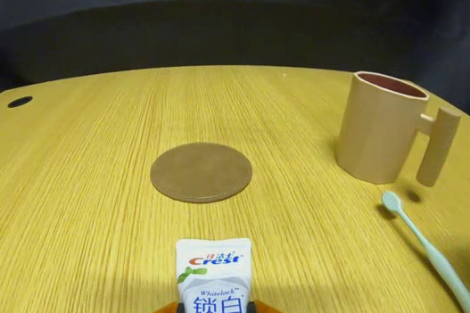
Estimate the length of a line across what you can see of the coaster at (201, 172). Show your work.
Actual size ≈ 8.9 cm
Edge pixels: (150, 173), (252, 173)
Size in pixels = 252 - 150 = 102 px
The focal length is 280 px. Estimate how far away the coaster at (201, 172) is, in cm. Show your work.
Distance = focal length × actual size / size in pixels = 280 × 8.9 / 102 = 24.4 cm
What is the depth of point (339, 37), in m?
0.507
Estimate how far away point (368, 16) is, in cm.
46.4
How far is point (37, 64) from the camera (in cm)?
46.0
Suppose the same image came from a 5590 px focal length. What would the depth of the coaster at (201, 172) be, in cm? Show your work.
Distance = focal length × actual size / size in pixels = 5590 × 8.9 / 102 = 487.8 cm
